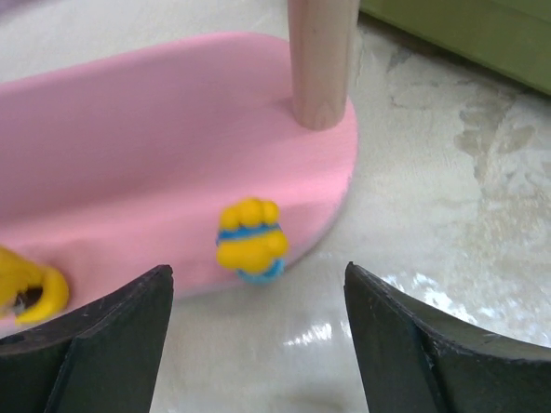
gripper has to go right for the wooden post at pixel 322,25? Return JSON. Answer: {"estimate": true}
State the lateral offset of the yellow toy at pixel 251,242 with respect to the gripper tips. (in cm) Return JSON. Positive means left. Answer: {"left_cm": 0.2}
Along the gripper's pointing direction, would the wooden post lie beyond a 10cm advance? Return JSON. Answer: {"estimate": false}
